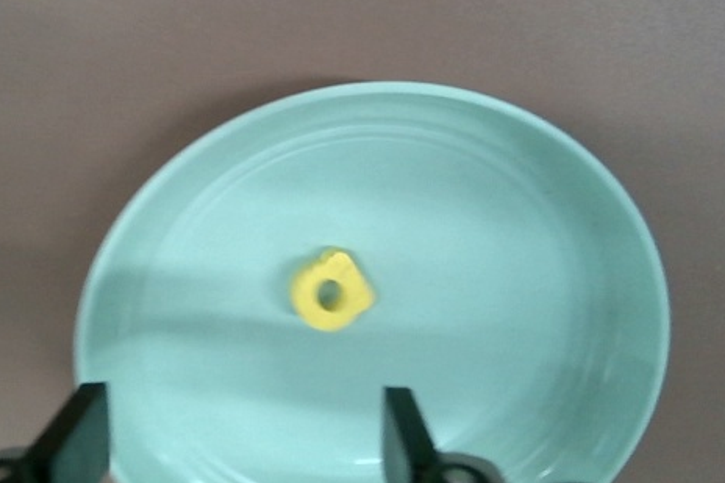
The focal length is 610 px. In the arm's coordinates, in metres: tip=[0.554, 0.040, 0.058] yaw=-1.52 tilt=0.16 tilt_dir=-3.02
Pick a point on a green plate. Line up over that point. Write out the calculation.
Green plate: at (510, 260)
Where the gripper would land: (256, 312)
Error right in the image ≈ 0.091 m
Error up in the image ≈ 0.019 m
Image right, in the arm's axes = (cos(yaw), sin(yaw)) = (cos(-1.52), sin(-1.52)) = (0.051, -0.999)
Image up, in the arm's axes = (-sin(yaw), cos(yaw)) = (0.999, 0.051)
Move = error right × image right + error up × image up = 0.091 × (0.051, -0.999) + 0.019 × (0.999, 0.051) = (0.024, -0.090) m
Target = tip + move = (0.554, 0.040) + (0.024, -0.090) = (0.578, -0.050) m
Distance to move = √(0.024² + (-0.090)²) = 0.093 m
Already lined up (within 0.02 m)? 0.093 ≥ 0.02, so no
